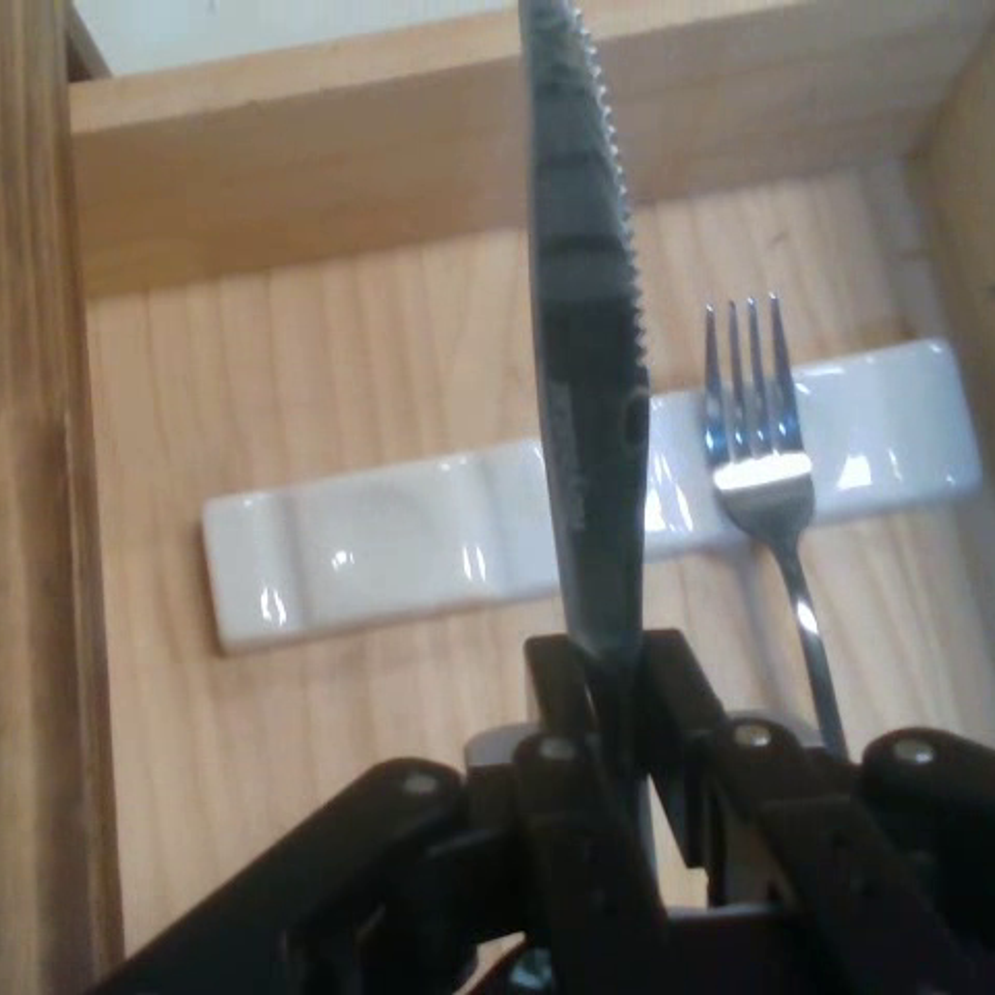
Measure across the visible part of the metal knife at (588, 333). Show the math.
Physical size ≈ 1.3 cm
Edge pixels: (536, 337), (641, 329)
Apparent size = √((641 - 536)² + (337 - 329)²) = 105 px
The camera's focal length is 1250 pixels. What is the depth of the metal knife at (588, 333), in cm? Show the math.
Depth = focal length × physical size / apparent size = 1250 × 1.3 / 105 = 15.5 cm
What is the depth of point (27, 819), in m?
0.26
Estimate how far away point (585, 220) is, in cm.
15.1
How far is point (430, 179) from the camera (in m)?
0.37
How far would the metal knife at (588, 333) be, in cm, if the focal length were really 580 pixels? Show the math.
Depth = focal length × physical size / apparent size = 580 × 1.3 / 105 = 7.2 cm
